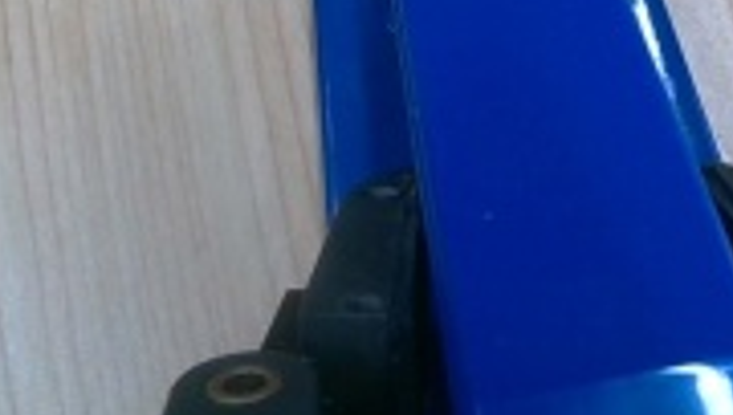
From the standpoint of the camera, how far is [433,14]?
0.305 ft

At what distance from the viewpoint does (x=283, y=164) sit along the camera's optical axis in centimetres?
13.4

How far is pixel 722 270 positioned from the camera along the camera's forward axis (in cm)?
7.2

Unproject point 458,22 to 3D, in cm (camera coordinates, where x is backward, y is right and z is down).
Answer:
(-9.2, 1.0, -1.9)

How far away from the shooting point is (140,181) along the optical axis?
137mm

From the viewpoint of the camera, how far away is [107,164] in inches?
5.45

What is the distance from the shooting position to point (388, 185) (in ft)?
0.323

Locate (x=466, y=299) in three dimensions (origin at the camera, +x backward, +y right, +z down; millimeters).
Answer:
(-75, 9, 8)

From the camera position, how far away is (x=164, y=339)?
12.8cm

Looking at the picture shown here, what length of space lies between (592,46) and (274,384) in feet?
0.148

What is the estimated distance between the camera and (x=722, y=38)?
5.08 inches

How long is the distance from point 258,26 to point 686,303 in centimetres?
9.1

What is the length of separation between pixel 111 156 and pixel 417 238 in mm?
67

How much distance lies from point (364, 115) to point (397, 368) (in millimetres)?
53

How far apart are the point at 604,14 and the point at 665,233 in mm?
27

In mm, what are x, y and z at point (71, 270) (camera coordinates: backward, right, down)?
(-134, -41, 9)

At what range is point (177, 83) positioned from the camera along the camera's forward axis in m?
0.142

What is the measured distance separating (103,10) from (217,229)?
4.4 centimetres
